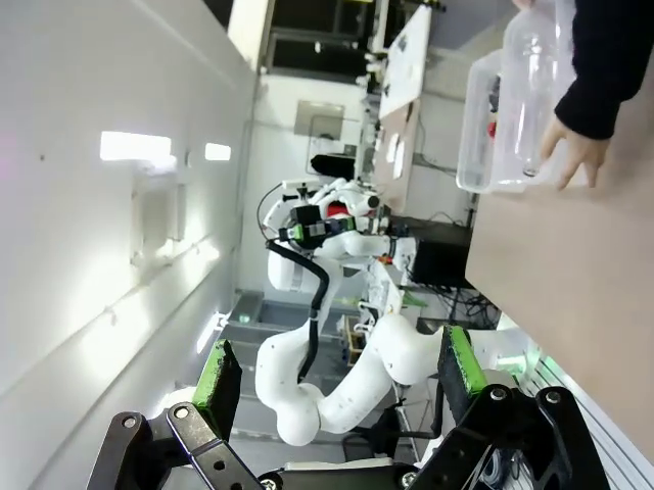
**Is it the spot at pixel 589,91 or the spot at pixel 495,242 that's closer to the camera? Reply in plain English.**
The closer one is the spot at pixel 589,91.

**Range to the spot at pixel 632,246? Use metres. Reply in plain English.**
Approximately 0.418 m.

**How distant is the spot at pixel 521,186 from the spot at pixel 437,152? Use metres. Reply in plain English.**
About 1.177 m, straight-line.

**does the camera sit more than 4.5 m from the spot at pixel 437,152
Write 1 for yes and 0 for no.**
0

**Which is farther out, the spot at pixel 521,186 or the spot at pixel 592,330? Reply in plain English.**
The spot at pixel 521,186 is deeper.

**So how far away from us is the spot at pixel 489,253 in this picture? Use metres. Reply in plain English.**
Maybe 0.915 m.

